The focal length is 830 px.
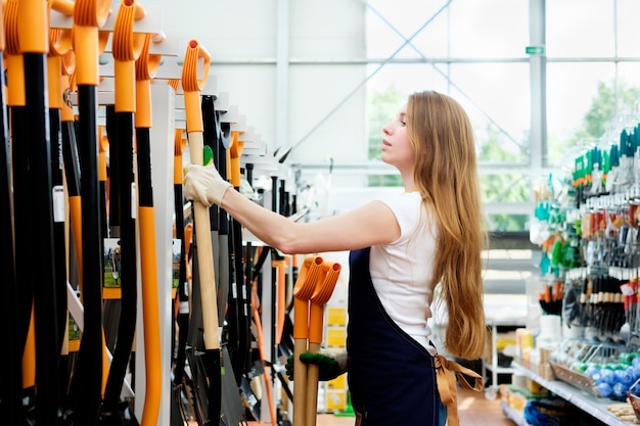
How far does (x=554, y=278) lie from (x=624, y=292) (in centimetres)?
197

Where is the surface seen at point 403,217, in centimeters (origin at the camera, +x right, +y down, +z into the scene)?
(22, 1, 213)

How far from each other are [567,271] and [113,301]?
15.2 ft

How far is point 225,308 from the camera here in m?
2.56

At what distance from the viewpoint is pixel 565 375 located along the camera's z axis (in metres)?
5.28

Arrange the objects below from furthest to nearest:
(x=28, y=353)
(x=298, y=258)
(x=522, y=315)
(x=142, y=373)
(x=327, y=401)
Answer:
(x=522, y=315) → (x=327, y=401) → (x=298, y=258) → (x=142, y=373) → (x=28, y=353)

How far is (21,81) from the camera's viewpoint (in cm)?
133

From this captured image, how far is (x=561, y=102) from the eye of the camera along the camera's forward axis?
10680mm

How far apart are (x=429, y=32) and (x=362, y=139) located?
1712 mm

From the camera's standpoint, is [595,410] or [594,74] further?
[594,74]

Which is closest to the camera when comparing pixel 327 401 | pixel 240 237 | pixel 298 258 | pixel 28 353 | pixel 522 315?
pixel 28 353

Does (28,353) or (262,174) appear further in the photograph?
(262,174)

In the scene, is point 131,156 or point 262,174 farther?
point 262,174

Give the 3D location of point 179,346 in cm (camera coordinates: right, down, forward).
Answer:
(-41, 39, 239)

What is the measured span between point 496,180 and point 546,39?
1.97 metres

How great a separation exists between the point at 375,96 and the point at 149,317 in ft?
31.2

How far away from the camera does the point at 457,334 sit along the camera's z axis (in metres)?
2.25

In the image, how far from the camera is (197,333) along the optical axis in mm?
2246

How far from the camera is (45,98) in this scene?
128 cm

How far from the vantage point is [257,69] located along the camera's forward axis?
1084 centimetres

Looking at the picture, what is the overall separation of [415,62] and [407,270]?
906 centimetres

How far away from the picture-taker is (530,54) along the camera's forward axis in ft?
35.0

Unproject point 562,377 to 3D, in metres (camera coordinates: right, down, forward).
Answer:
(1.58, 1.07, 5.39)
